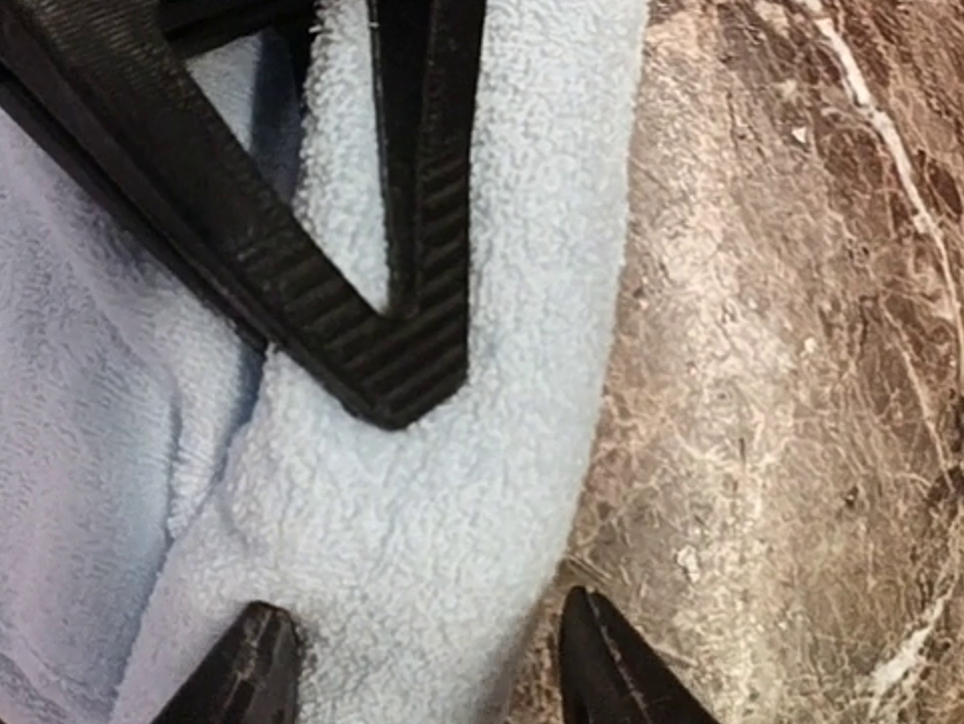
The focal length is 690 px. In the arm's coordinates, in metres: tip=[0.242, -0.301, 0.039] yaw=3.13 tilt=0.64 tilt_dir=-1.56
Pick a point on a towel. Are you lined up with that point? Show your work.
Towel: pixel (53, 474)
Where the gripper would land if it went straight down: (428, 629)
Offset right in the picture ~ -0.071 m
Offset up in the picture ~ 0.020 m
Picture right, in the arm's axes = (cos(yaw), sin(yaw)) = (cos(3.13), sin(3.13)) = (-1.000, 0.012)
Picture up, in the arm's axes = (-sin(yaw), cos(yaw)) = (-0.012, -1.000)
Move = offset right * picture right + offset up * picture up = -0.071 * (-1.000, 0.012) + 0.020 * (-0.012, -1.000) = (0.071, -0.021) m
Target = tip + move = (0.242, -0.301) + (0.071, -0.021) = (0.313, -0.322) m
Length of the move = sqrt(0.071**2 + (-0.021)**2) = 0.074 m
Lined up (within 0.02 m)? 0.074 >= 0.02, so no
